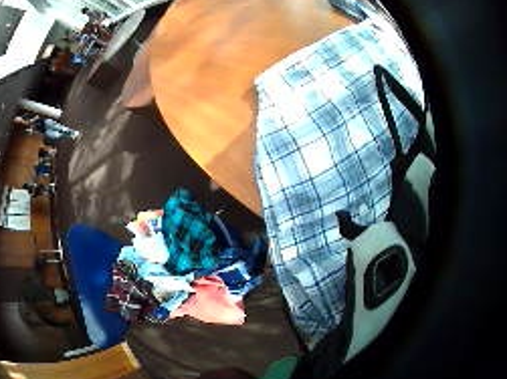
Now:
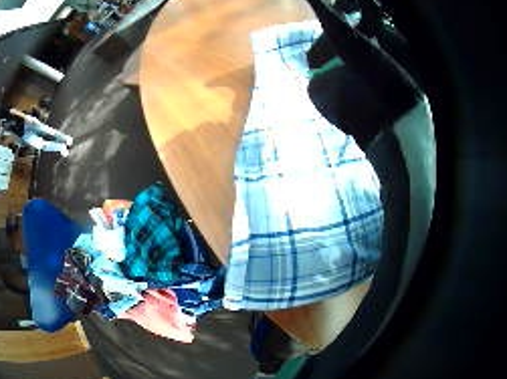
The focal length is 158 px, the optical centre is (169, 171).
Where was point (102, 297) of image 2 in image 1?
[152, 301]
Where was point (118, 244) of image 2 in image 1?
[159, 248]
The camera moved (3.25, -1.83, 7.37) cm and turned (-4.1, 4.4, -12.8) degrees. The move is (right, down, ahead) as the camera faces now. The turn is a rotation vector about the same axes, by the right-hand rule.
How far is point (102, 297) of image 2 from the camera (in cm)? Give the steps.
Same point in image 1: (152, 301)
Lens distortion: too large to triangulate
Estimated depth ≈ 40.5 cm
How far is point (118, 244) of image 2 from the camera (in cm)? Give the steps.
Same point in image 1: (159, 248)
Lens distortion: too large to triangulate
Estimated depth ≈ 43.3 cm
